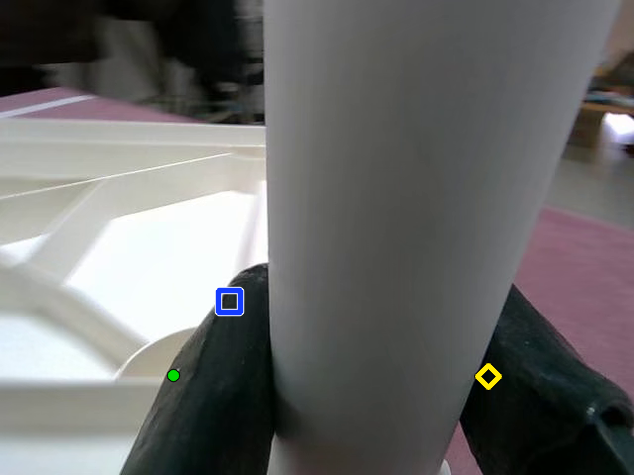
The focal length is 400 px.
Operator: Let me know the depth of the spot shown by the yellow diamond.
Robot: About 62 mm.
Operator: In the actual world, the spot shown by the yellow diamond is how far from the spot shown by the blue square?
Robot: Best guess: 44 mm.
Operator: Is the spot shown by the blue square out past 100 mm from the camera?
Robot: nope
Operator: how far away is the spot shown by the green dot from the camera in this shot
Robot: Approximately 58 mm.
